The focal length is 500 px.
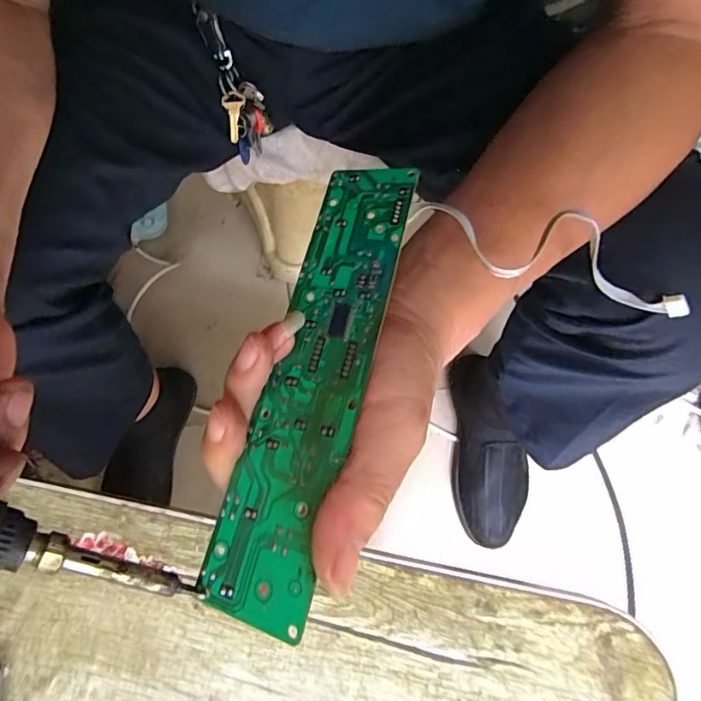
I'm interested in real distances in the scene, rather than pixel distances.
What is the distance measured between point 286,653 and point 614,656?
0.570ft

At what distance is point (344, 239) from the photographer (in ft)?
0.801

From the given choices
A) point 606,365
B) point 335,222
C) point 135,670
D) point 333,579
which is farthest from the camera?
point 606,365

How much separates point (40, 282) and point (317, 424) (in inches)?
8.18

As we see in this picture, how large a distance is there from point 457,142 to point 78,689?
1.487 feet

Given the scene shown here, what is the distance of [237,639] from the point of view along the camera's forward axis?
28.3 centimetres

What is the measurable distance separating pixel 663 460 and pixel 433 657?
0.716 metres

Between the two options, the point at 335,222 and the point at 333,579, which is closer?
the point at 333,579

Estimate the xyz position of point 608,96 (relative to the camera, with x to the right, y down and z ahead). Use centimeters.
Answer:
(13.5, -13.8, 27.4)

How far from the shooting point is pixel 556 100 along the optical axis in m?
0.289

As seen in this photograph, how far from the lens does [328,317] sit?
0.230 m

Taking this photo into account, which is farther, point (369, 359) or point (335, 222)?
point (335, 222)

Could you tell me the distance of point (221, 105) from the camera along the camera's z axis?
17.00 inches

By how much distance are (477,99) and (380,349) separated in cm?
27.6

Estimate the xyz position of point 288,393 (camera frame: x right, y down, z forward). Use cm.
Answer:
(-2.9, 1.7, 22.2)

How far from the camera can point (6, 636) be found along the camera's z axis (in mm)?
268

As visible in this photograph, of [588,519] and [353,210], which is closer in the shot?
[353,210]

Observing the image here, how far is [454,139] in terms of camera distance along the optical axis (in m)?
0.424

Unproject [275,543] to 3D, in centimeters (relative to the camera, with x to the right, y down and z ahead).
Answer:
(-3.1, 7.1, 20.0)

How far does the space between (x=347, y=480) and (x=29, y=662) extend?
219 millimetres

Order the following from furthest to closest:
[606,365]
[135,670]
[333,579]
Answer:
[606,365] → [135,670] → [333,579]

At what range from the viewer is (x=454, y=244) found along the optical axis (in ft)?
0.865

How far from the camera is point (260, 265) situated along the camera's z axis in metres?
0.822
